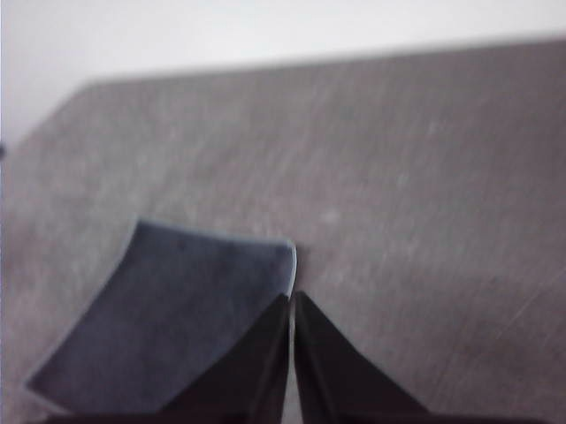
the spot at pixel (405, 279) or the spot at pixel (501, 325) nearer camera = The spot at pixel (501, 325)
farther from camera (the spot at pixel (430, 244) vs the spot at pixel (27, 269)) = The spot at pixel (27, 269)
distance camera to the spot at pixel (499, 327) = 0.317 m
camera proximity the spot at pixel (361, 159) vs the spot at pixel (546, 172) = The spot at pixel (546, 172)
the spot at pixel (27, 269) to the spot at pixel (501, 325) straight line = 0.590 m
